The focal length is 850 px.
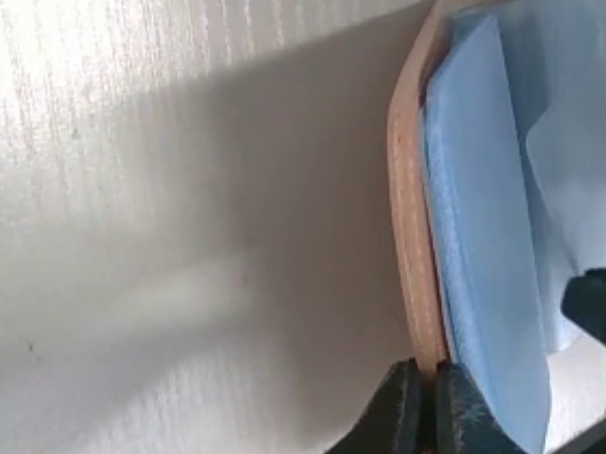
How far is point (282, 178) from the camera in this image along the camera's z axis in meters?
0.17

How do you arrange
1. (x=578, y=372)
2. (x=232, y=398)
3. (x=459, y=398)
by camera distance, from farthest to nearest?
(x=578, y=372)
(x=232, y=398)
(x=459, y=398)

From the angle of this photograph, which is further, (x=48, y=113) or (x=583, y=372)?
(x=583, y=372)

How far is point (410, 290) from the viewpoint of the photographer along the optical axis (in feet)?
0.44

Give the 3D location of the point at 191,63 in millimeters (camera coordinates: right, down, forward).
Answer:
(-18, -27, 150)

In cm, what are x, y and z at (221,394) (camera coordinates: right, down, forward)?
(-1.5, 3.2, 16.4)

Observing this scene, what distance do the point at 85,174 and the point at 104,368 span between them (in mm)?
33

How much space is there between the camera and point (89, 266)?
145 millimetres

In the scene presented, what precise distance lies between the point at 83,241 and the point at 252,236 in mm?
32

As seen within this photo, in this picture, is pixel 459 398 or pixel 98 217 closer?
pixel 459 398

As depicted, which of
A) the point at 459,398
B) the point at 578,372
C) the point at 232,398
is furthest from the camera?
the point at 578,372

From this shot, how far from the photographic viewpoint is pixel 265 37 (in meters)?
0.16

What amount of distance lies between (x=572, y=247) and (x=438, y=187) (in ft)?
0.25

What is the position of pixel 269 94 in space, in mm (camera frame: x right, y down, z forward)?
(-6, -24, 161)

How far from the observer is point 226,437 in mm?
167

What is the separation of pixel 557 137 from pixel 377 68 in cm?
4.7

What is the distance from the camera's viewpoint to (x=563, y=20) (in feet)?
0.63

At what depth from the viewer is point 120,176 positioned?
0.14 meters

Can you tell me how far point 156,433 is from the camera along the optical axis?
0.16 meters

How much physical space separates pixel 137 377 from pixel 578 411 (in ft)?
0.48

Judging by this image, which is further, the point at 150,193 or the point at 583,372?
the point at 583,372

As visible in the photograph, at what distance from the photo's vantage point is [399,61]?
0.18 meters
